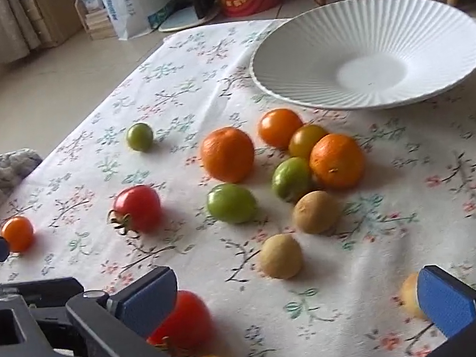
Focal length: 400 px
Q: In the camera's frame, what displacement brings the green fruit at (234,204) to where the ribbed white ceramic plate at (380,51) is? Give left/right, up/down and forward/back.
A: 5.0 in right / 5.7 in up / 4.7 in forward
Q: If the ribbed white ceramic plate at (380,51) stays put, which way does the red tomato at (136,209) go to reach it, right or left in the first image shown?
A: right
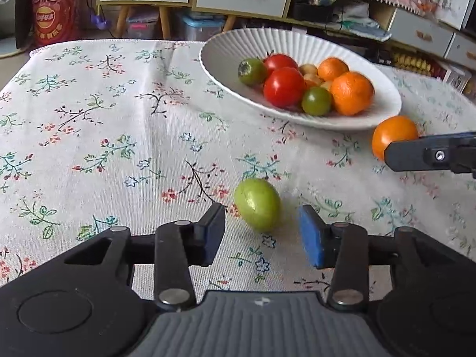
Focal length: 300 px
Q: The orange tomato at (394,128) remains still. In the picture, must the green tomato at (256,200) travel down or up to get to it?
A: up
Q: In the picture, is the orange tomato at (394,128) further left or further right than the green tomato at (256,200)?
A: right
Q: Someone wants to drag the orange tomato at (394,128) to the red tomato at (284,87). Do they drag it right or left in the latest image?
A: left
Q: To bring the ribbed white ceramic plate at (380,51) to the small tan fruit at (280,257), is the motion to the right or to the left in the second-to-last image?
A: left
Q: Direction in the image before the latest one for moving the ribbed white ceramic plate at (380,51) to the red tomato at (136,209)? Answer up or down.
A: down
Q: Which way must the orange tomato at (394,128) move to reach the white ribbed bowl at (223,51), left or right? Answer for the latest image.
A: left
